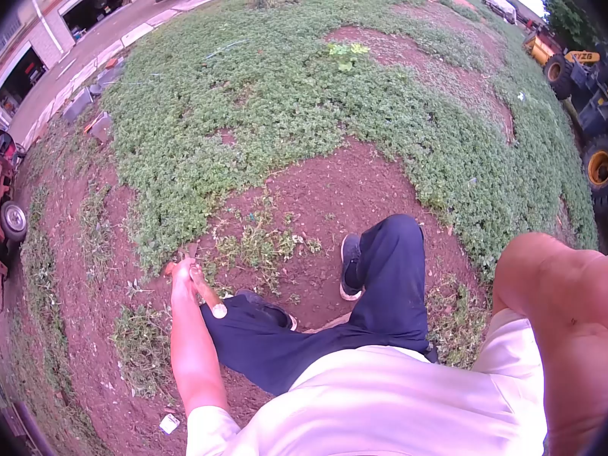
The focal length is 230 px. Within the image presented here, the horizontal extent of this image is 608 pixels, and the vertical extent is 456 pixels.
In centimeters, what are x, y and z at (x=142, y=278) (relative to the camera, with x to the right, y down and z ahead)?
(-76.3, 24.2, 89.6)

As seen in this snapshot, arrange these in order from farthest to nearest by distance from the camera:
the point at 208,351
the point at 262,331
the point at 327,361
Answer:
the point at 262,331
the point at 327,361
the point at 208,351

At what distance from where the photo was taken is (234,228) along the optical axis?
1020 mm

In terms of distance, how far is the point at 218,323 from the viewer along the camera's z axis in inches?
17.49

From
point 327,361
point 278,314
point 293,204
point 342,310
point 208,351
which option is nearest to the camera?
point 208,351

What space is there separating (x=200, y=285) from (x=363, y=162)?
1.012 m

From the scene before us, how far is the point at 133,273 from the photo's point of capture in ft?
3.262

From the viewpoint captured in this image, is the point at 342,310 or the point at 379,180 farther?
the point at 379,180

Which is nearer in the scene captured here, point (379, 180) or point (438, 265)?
point (438, 265)

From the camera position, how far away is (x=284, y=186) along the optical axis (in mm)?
1084

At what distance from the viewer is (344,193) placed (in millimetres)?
1076

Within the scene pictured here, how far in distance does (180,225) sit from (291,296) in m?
0.590

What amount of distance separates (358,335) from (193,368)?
384 millimetres

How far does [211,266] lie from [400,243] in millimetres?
790

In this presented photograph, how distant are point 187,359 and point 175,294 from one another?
0.171 m

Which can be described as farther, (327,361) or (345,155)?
(345,155)

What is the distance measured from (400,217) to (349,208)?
0.554 meters

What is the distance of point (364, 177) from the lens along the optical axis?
1.107 m

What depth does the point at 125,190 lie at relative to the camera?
45.21 inches

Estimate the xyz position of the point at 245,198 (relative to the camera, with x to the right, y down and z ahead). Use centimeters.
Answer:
(-27.9, -13.9, 108.2)

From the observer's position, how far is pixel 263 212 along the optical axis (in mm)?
1033

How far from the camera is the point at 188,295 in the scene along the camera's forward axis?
46.9 centimetres

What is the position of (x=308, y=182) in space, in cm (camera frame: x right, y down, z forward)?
(1.9, -21.3, 108.8)
